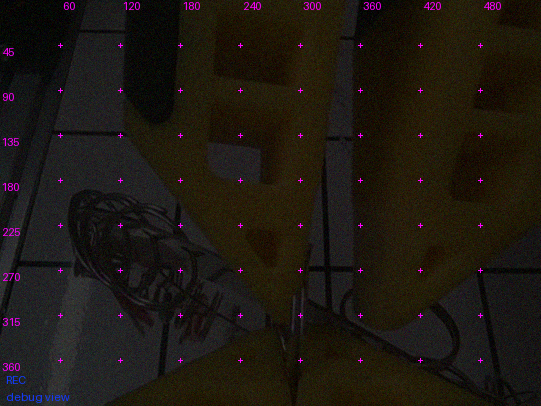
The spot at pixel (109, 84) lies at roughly 39.2 cm from the camera.
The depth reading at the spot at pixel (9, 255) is 33.4 cm.
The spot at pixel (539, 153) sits 7.1 cm from the camera.
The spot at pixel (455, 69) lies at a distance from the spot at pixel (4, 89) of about 40.2 cm.
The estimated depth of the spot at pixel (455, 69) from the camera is 6.6 cm.
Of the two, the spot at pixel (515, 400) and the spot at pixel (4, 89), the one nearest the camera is the spot at pixel (515, 400).
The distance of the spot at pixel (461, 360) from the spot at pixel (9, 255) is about 29.1 cm.
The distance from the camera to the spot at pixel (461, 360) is 31.0 cm.
